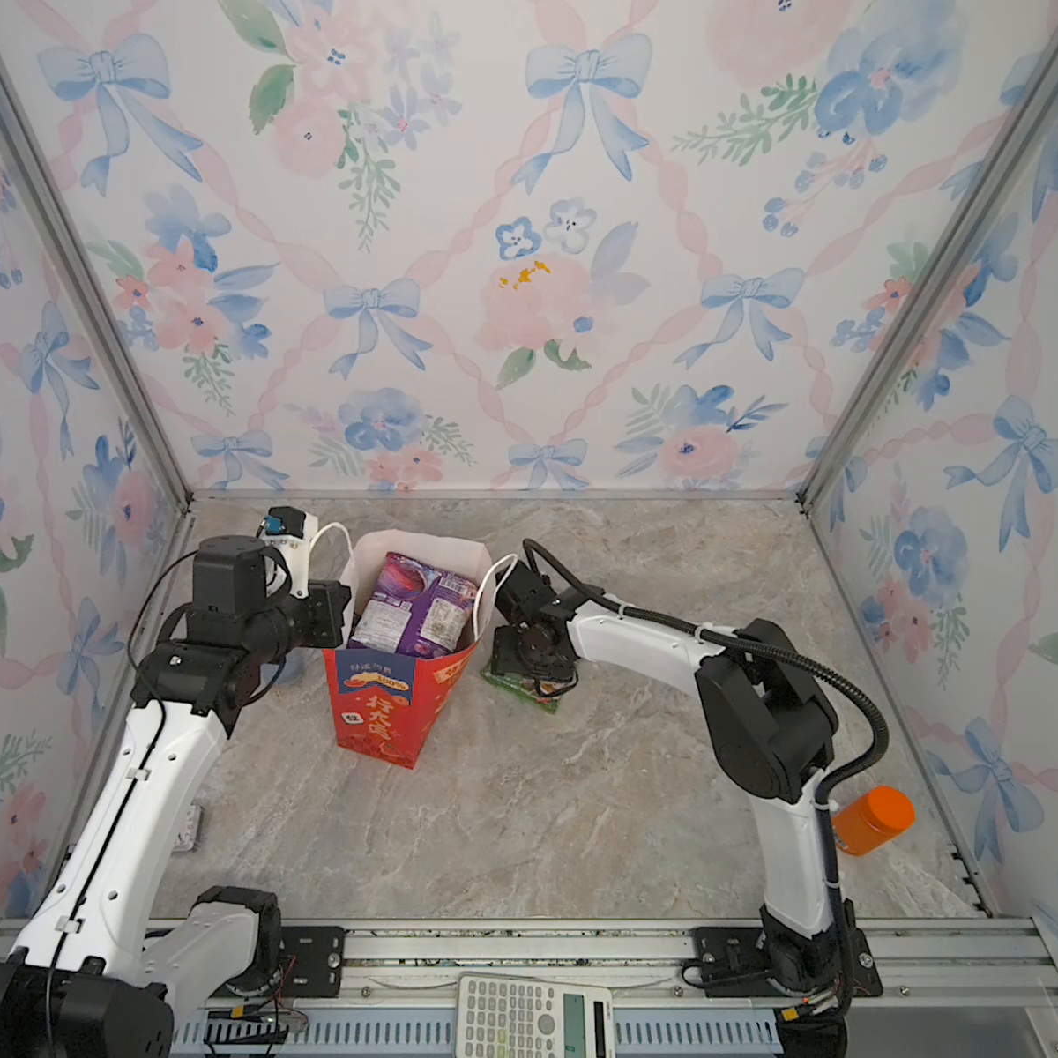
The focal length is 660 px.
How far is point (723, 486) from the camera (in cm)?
126.3
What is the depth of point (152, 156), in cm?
82.6
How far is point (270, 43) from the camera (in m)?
0.75
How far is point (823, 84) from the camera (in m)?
0.78
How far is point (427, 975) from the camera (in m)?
0.75
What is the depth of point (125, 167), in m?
0.83
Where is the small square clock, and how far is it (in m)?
(188, 835), 0.820 m
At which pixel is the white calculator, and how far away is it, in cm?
(496, 1017), 71.1 cm
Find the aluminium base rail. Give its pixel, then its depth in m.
(376, 991), 0.741 m
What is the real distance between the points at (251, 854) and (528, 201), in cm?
92.4
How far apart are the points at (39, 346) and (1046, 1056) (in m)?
1.44
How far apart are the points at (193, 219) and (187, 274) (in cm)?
7.9
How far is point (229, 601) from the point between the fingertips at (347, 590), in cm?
22.5
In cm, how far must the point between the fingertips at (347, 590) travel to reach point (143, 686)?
29.3
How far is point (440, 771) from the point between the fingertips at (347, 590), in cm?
30.4
